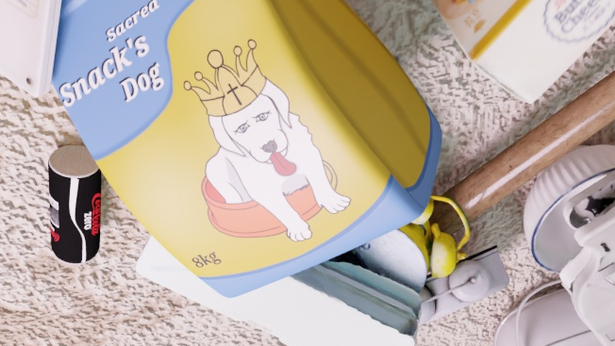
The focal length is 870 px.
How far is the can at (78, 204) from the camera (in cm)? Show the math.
Edge pixels: (73, 144), (77, 263)
Physical size ≈ 7.8 cm
Size in pixels = √((77 - 73)² + (263 - 144)²) = 119 px
Depth = focal length · physical size / size in pixels = 870 · 7.8 / 119 = 57.0 cm
